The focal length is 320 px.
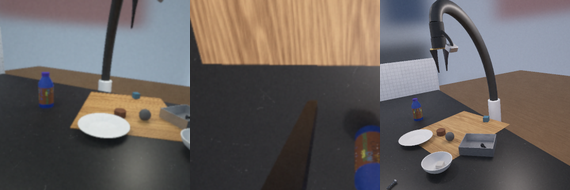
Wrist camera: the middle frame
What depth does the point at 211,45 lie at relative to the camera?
484 millimetres

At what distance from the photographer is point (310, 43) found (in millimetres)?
451

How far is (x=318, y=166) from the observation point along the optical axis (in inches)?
23.46

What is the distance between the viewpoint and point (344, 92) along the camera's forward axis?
0.491 metres

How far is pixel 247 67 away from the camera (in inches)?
19.57

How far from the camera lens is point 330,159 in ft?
1.908

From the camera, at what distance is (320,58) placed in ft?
1.517

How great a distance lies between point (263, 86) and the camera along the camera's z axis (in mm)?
512
